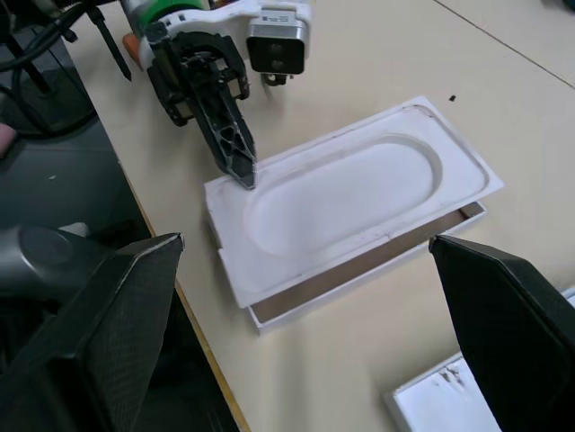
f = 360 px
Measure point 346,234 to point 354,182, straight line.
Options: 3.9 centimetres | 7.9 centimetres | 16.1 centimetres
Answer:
3.9 centimetres
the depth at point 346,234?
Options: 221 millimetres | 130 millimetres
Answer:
221 millimetres
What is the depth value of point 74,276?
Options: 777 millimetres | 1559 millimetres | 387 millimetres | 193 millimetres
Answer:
387 millimetres
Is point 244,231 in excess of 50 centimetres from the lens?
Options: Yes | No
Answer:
No
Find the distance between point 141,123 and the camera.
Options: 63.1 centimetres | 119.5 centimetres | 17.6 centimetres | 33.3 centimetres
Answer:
33.3 centimetres
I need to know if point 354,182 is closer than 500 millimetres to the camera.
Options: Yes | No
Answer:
Yes
